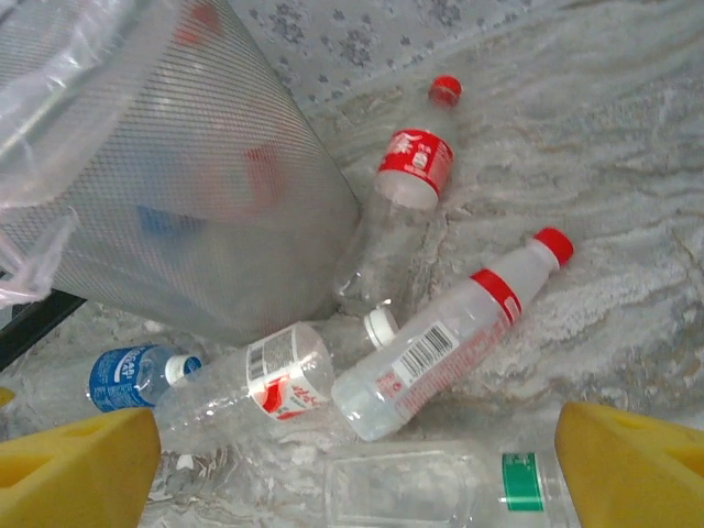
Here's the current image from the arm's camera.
Would the left-right distance between the red-and-white-label bottle located at <259, 385> and the red cap located at <554, 245> start shrinking if the red-and-white-label bottle located at <259, 385> rolled toward the left of the picture?
A) no
B) yes
A) no
Which side should I shove the red cap located at <554, 245> from, left or right, so it slides out of the frame across the closer side edge?
A) left
B) right
A) left
If a plate must go to the right of both the red-and-white-label bottle located at <259, 385> and the red-cap bottle located at <413, 176> in the image, which one must it go beside, the red-cap bottle located at <413, 176> or the red-and-white-label bottle located at <259, 385>?
A) the red-cap bottle
B) the red-and-white-label bottle
A) the red-cap bottle
With y measured downward from the top of the image, whose center has the lower y number, the red-and-white-label bottle located at <259, 385> or the red-cap bottle located at <413, 176>?
A) the red-cap bottle
B) the red-and-white-label bottle
A) the red-cap bottle
